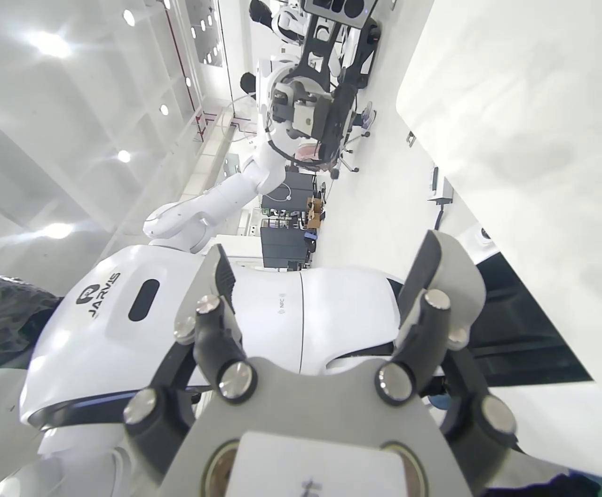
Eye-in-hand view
| the spot at pixel 340,59/the spot at pixel 167,298 closer to camera | The spot at pixel 167,298. |
| depth reading for the spot at pixel 395,167 | 1.836 meters. |
| Euclidean distance the spot at pixel 515,375 to the spot at pixel 395,167 | 1.612 meters. |
| the spot at pixel 396,23 z distance from camera | 1.949 meters. |
| the spot at pixel 454,170 range from camera | 0.383 meters. |
